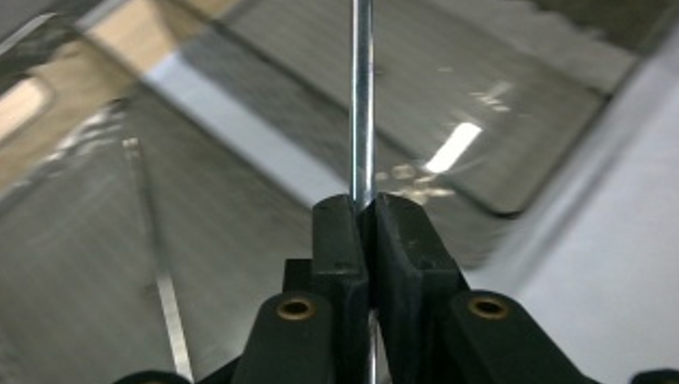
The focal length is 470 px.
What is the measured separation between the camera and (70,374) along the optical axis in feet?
0.785

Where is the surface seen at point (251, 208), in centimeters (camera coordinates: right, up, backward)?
(-5.2, -1.0, -27.5)

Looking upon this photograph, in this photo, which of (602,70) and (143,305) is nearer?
(143,305)

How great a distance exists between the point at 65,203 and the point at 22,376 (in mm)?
102

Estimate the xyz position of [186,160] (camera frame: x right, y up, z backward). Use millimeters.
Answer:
(-97, 20, -294)

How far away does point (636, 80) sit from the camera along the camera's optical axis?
0.299 m

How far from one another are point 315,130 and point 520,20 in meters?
0.175

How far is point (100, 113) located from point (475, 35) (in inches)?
10.31

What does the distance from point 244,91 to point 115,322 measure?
15.1 centimetres

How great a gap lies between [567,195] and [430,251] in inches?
8.66

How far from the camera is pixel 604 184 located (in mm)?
269

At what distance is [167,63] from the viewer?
0.333 meters

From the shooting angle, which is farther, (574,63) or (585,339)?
(574,63)

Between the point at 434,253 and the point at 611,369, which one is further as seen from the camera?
the point at 611,369

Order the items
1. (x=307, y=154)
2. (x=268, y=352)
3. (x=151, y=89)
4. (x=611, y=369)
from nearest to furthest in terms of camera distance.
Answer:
(x=268, y=352) < (x=611, y=369) < (x=307, y=154) < (x=151, y=89)

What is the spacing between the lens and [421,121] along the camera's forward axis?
0.966ft

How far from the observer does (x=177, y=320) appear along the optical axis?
248 millimetres

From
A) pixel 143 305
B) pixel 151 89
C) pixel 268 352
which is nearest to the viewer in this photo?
pixel 268 352

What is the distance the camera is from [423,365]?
0.074 m

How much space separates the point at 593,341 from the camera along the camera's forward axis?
0.760 feet

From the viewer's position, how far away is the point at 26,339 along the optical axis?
9.80 inches

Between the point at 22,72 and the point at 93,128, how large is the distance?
0.053 meters

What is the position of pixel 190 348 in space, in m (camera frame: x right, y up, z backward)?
(-0.078, -0.082, -0.241)
